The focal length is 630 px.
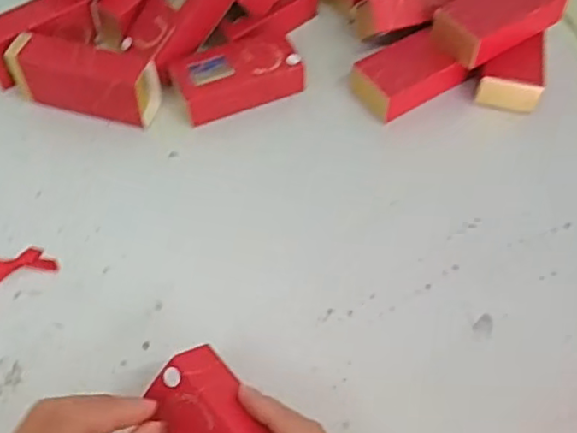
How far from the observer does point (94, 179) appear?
503 millimetres

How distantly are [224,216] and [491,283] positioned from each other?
0.20m

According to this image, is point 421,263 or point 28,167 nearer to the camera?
point 421,263

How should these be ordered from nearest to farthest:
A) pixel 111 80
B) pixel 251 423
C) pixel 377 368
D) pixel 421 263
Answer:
pixel 251 423, pixel 377 368, pixel 421 263, pixel 111 80

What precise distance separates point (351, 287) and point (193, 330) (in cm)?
11.4

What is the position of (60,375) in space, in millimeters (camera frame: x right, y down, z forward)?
(-149, 103, 415)

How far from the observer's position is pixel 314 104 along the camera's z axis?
548 millimetres

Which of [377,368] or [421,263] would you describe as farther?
[421,263]

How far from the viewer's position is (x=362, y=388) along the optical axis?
0.41 metres

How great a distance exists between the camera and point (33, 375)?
416mm

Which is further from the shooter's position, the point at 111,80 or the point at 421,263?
the point at 111,80

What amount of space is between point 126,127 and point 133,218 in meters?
0.09

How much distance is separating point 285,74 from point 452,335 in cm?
25.3

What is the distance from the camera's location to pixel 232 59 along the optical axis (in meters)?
0.54

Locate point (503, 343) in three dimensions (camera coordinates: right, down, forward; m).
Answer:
(0.147, 0.086, 0.428)

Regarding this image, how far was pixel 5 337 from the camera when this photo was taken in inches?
16.93

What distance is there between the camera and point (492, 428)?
403 millimetres

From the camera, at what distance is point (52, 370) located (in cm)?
41.7

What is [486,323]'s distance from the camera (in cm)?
43.7

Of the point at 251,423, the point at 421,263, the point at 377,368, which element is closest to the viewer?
the point at 251,423

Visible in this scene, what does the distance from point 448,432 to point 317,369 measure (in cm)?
9.2

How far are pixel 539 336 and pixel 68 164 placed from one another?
0.38 meters

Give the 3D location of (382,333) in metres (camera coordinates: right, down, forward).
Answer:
(0.064, 0.080, 0.432)
